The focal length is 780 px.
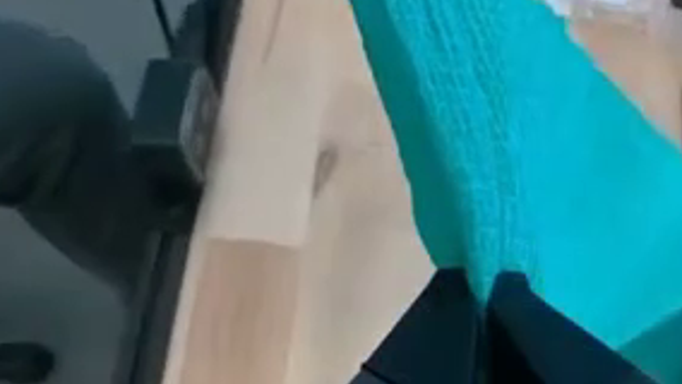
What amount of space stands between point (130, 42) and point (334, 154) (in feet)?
3.326

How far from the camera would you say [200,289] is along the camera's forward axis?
0.368 m

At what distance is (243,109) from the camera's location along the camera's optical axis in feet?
1.334

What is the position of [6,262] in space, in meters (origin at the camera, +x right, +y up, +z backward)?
(-0.485, -0.102, -1.173)

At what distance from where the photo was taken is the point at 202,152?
14.56 inches

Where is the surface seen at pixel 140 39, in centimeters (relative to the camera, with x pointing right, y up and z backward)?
(-33.3, 25.6, -132.3)

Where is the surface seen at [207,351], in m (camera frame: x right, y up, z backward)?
(-0.059, -0.072, -0.357)

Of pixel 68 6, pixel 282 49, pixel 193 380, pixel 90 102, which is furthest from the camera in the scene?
pixel 68 6

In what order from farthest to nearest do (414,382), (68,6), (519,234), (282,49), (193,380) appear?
(68,6), (282,49), (193,380), (519,234), (414,382)

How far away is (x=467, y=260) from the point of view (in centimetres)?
10.3

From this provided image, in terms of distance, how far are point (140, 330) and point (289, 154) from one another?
0.110 meters

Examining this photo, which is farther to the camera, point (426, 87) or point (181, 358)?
point (181, 358)

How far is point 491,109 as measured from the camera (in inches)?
4.36

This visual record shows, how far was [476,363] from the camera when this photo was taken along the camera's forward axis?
8.1 cm

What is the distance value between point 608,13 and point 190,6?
232mm

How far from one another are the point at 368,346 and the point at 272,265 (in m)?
0.060

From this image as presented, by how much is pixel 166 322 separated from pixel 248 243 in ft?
0.169

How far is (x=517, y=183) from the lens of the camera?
110 mm

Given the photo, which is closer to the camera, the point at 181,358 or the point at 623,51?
the point at 181,358

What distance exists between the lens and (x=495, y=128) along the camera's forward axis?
11.0 cm

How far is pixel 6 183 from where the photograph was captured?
680mm

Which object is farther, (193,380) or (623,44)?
(623,44)

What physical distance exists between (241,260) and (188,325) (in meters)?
0.038
